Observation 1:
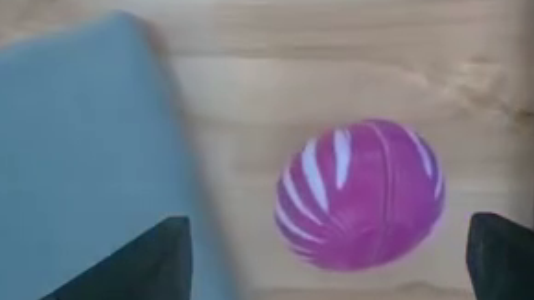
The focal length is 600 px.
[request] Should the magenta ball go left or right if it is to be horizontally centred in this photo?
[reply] left
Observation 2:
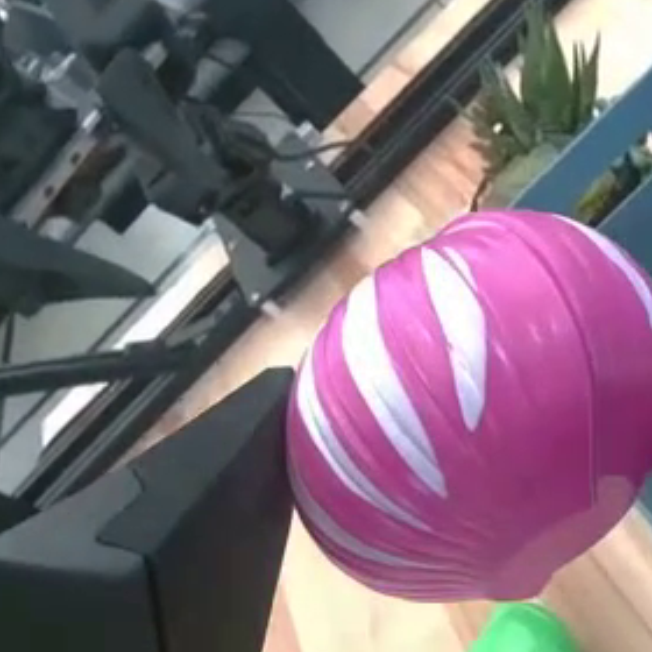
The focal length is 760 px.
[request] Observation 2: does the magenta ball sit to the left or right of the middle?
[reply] right
